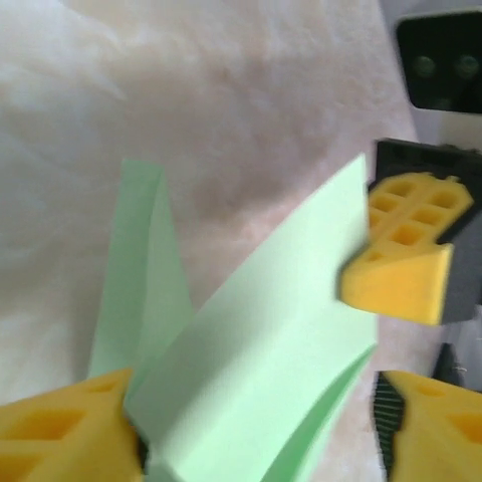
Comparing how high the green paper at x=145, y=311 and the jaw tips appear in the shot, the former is higher.
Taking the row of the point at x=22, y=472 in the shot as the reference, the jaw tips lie above it.
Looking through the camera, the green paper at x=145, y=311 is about 6.6in away.
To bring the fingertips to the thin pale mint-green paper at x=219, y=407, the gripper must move 0.4in left, 0.2in down and 0.0in back.
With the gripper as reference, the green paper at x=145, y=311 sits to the left.
